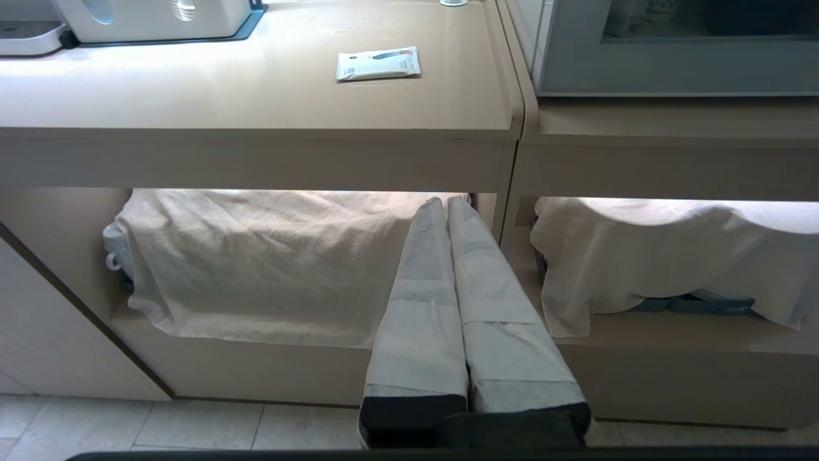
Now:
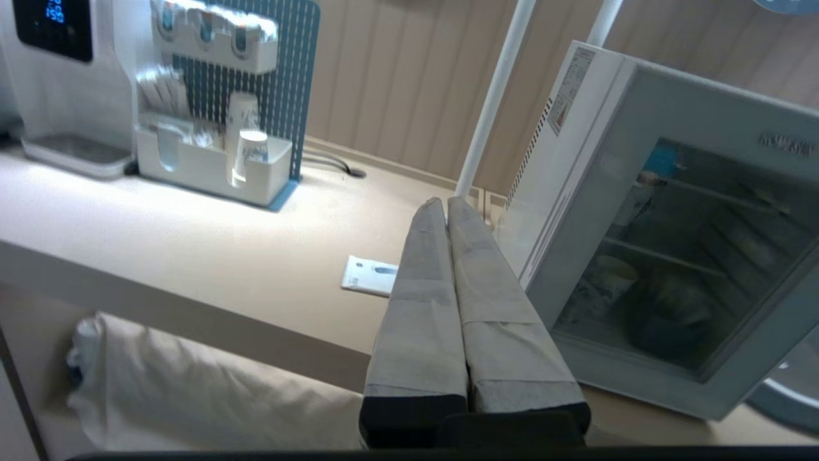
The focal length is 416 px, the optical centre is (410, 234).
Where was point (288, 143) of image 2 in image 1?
out of view
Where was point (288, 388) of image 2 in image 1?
[328, 233]
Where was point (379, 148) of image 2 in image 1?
out of view
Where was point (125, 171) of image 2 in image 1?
[61, 41]
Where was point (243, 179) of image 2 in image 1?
[192, 8]
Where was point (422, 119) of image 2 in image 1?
out of view
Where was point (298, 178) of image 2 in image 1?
[262, 7]
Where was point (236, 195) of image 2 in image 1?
[193, 35]
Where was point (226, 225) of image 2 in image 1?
[191, 63]
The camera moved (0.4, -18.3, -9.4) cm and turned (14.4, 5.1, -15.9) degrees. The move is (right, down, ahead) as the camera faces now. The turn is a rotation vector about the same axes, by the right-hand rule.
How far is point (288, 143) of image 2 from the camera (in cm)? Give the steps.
In image 1: out of view, so can't triangulate
Estimated depth ≈ 91.2 cm
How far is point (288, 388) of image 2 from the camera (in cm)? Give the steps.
In image 1: (328, 233)
Lens distortion: small
Corrected for the turn = (328, 233) rotated by (-14.4, -5.1, 15.9) degrees = (275, 310)
Shift in y = 310 − 388 = -78 px
Pixels from centre = 310 − 234 = 76 px
Depth = (focal length × move down − pixels from centre × move ahead) / shift = (416 × (-18.3) − 76 × (-9.4)) / (-78) = (-7612.8 − (-714.4)) / (-78) = -6898.4 / (-78) = 88.4 cm
